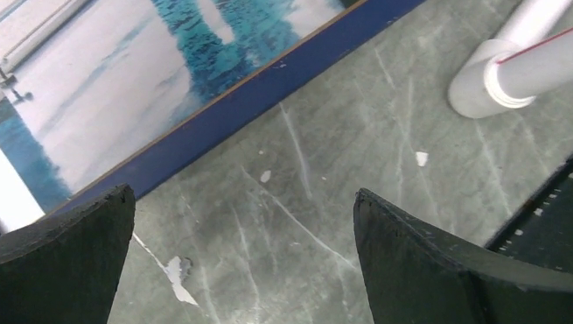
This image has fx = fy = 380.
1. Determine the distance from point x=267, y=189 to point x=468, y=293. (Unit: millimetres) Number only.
177
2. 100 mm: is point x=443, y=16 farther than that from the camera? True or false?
true
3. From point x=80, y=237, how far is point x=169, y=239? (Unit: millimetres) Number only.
133
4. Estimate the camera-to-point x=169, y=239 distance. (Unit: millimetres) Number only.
229
